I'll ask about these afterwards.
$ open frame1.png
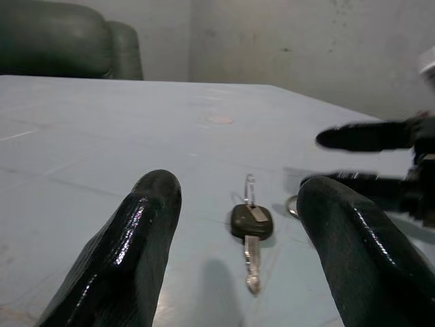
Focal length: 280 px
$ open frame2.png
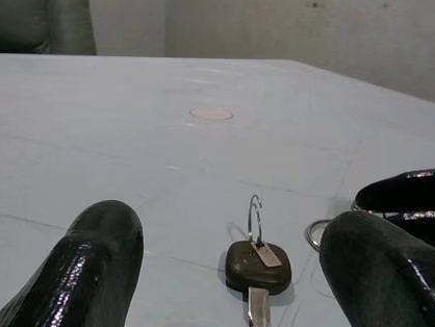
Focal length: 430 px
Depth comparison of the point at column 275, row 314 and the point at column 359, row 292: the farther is the point at column 275, row 314.
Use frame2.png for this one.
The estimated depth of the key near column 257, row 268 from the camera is 213 millimeters.
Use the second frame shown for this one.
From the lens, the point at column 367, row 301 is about 82 millimeters away.
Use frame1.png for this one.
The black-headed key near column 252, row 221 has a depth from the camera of 214 millimeters.
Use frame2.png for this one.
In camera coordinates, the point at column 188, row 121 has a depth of 467 millimeters.
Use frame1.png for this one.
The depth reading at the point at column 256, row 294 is 164 millimeters.
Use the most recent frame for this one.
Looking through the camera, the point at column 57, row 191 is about 289 millimeters away.
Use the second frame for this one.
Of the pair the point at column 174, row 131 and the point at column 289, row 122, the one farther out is the point at column 289, row 122.
